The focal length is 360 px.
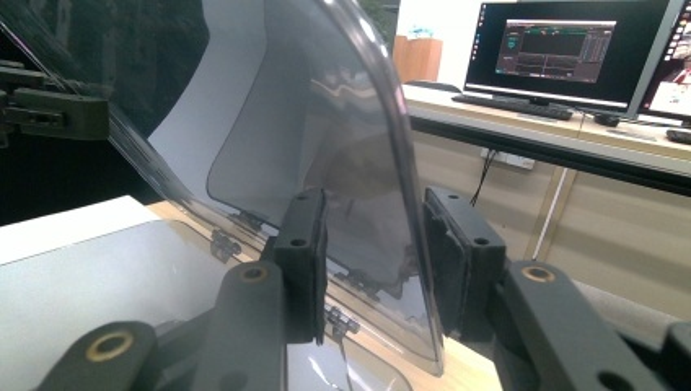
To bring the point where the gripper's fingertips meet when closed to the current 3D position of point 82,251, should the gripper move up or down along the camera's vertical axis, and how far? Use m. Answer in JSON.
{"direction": "down", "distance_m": 0.032}

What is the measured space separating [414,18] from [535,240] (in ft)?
9.891

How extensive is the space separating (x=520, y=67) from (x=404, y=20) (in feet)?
8.302

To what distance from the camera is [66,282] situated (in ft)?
0.759

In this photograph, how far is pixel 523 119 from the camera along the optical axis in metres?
1.152

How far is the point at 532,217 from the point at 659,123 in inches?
22.21

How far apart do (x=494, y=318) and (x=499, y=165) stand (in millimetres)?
1249

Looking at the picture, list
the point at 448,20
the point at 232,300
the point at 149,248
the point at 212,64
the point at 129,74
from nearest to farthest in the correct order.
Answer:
1. the point at 232,300
2. the point at 212,64
3. the point at 129,74
4. the point at 149,248
5. the point at 448,20

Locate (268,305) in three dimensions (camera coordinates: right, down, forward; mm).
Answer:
(-13, 19, 60)

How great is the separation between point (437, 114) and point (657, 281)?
83.9 centimetres

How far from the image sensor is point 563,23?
1.290 meters

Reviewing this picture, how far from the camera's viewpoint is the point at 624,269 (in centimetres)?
111.2

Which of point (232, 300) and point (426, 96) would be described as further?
point (426, 96)

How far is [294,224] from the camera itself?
0.278 feet

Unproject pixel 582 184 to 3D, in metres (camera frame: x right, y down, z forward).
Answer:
(0.752, -0.031, 1.113)

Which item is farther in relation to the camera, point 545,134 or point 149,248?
point 545,134

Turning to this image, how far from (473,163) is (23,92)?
125.0cm

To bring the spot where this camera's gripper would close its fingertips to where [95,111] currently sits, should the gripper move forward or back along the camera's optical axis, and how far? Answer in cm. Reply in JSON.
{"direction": "forward", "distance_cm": 8.2}

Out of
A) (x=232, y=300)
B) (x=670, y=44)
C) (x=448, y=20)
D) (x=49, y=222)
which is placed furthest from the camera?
(x=448, y=20)

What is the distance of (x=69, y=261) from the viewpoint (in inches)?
9.08

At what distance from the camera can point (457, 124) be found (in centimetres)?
93.2

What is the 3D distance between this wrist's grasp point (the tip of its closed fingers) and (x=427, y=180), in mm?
1321

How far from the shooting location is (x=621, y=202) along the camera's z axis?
1065 millimetres

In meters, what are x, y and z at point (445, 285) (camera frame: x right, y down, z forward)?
(0.024, 0.022, 0.086)

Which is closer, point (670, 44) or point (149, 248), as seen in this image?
point (149, 248)

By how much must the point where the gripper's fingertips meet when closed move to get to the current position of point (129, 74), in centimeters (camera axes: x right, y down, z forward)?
(-12.4, -7.1, 7.6)

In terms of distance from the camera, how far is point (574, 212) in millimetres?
1148
